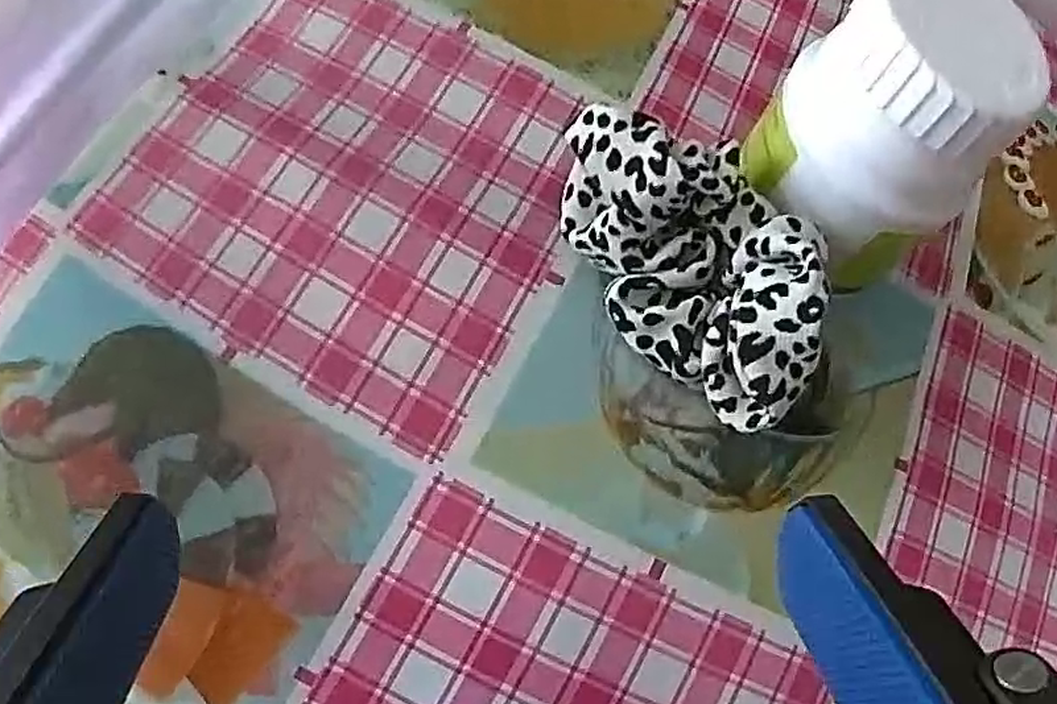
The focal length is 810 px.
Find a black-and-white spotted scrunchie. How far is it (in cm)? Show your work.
Pixel: (714, 278)
Edge pixels: (574, 122), (808, 387)
Size in pixels = √((808 − 574)² + (387 − 122)²) = 354 px
True size ≈ 8.5 cm
Depth = focal length × true size / size in pixels = 810 × 8.5 / 354 = 19.4 cm
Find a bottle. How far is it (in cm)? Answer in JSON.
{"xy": [875, 136], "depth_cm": 16.3}
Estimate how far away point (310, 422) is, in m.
0.198
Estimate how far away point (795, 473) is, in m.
0.206
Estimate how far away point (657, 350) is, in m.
0.204
